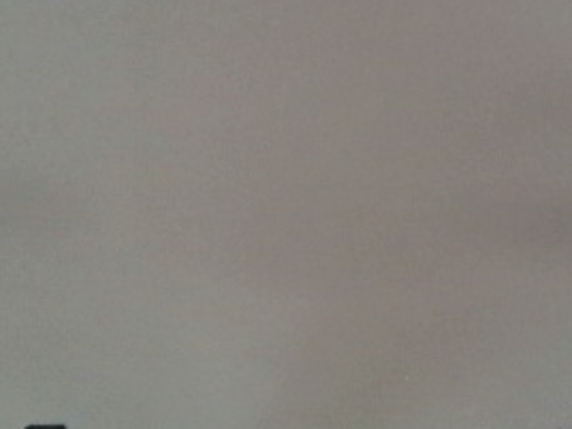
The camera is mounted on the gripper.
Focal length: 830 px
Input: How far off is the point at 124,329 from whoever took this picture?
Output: About 68.3 centimetres.
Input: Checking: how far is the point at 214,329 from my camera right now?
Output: About 67.8 centimetres.
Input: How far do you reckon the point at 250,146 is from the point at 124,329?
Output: About 18.8 centimetres.
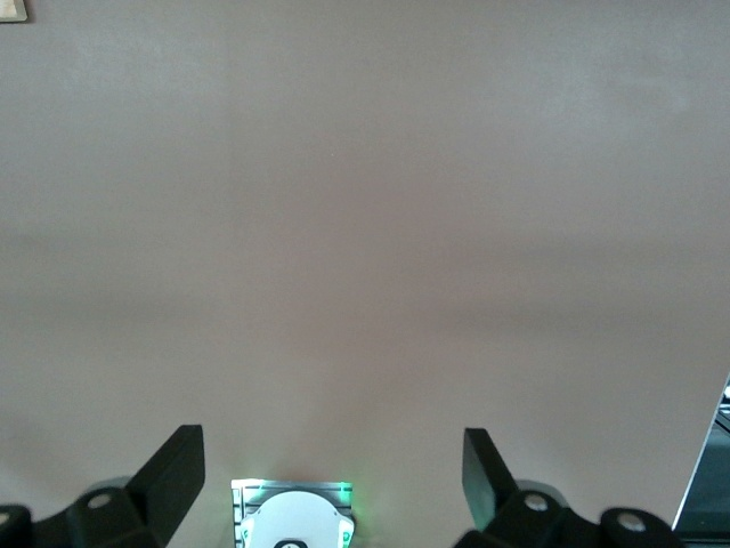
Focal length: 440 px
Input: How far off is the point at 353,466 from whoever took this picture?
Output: About 71.3 centimetres.
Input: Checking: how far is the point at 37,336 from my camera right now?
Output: About 62.5 centimetres.
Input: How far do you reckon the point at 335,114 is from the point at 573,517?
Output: About 51.5 centimetres.
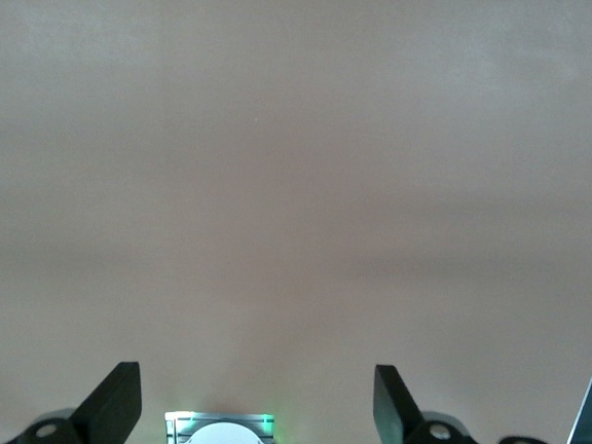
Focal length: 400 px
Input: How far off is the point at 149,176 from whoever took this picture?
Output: About 57.6 centimetres.
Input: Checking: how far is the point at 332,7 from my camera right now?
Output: About 52.1 centimetres.
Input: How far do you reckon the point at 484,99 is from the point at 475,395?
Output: About 52.0 centimetres.
